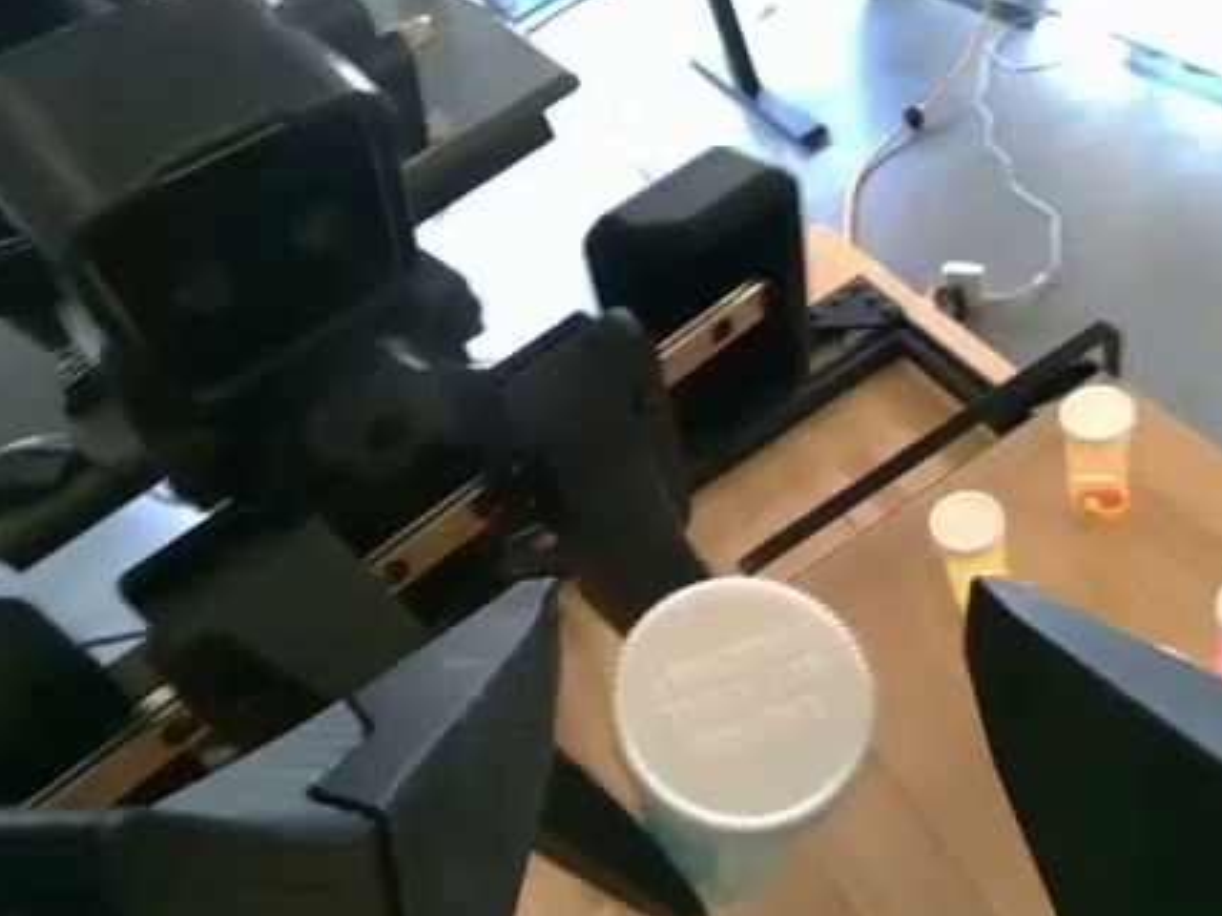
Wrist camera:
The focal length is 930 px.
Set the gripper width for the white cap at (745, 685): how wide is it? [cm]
about 2.6 cm
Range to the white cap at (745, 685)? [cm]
about 9.2 cm
